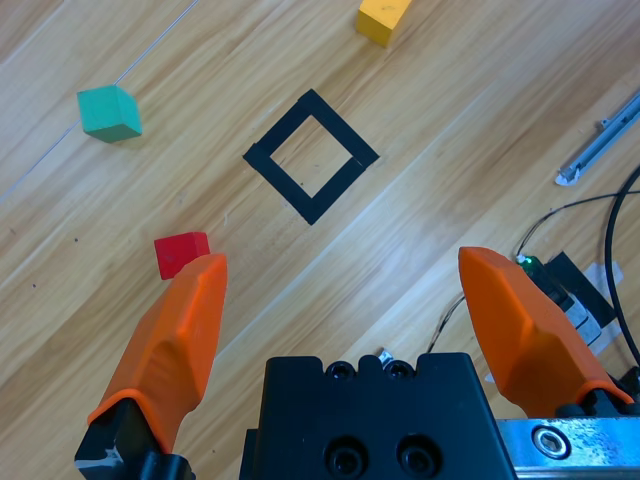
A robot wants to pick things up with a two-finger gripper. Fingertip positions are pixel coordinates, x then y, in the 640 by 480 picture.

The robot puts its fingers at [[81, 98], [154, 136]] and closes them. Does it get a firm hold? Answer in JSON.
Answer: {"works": true}

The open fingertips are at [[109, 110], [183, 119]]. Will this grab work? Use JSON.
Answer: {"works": false, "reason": "finger_hits_object"}

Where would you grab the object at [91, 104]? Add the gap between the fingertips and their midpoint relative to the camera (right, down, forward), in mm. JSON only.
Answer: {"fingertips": [[111, 80], [120, 156]], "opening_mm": 80, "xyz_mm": [-211, -130, 406]}

